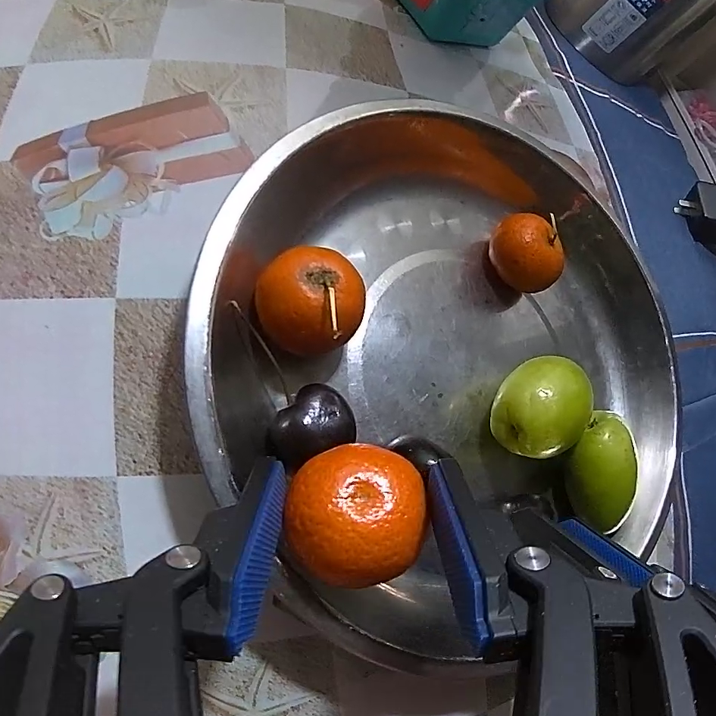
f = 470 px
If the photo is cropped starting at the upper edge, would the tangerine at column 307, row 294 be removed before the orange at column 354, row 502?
yes

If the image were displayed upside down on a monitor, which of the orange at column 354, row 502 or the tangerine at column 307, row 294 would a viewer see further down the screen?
the tangerine

